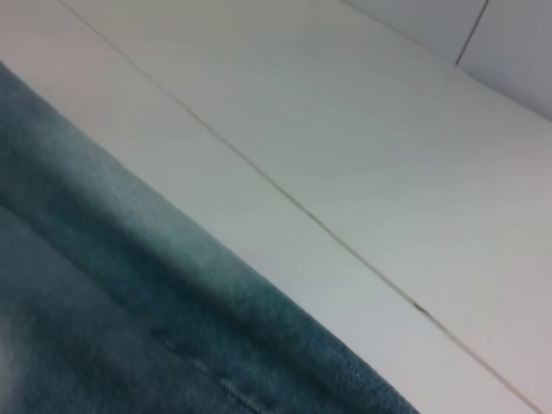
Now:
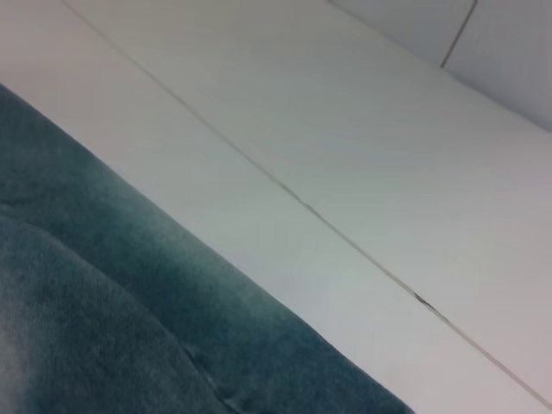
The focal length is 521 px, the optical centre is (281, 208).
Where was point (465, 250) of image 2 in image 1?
[466, 255]
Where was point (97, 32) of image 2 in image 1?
[108, 40]
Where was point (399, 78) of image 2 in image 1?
[411, 78]
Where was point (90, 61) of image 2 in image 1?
[101, 71]
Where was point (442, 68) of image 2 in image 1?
[456, 65]
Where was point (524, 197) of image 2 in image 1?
[533, 198]
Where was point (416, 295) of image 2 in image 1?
[412, 301]
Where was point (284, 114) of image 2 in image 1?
[290, 118]
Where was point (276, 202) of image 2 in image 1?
[277, 209]
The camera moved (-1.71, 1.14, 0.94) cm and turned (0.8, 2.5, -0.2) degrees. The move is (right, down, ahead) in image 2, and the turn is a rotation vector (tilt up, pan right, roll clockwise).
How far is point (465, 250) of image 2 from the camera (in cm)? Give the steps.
Same point in image 1: (466, 255)
Lens distortion: small
Without the rotation = (466, 255) rotated by (-0.8, -2.5, 0.2) degrees = (441, 262)
Shift in x = 441 - 465 = -24 px
Pixels from centre = 441 - 281 = 160 px
Depth = (focal length · move right - pixels from centre · move ahead) / shift = (521 · (-1.71) - 160 · 0.94) / (-24) = (-890.91 - 150.4) / (-24) = -1041.31 / (-24) = 43.4 cm
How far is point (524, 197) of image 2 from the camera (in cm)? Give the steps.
Same point in image 1: (533, 198)
Lens distortion: small
Without the rotation = (533, 198) rotated by (-0.8, -2.5, 0.2) degrees = (505, 206)
Shift in x = 505 - 524 = -19 px
Pixels from centre = 505 - 281 = 224 px
Depth = (focal length · move right - pixels from centre · move ahead) / shift = (521 · (-1.71) - 224 · 0.94) / (-19) = (-890.91 - 210.56) / (-19) = -1101.47 / (-19) = 58.0 cm
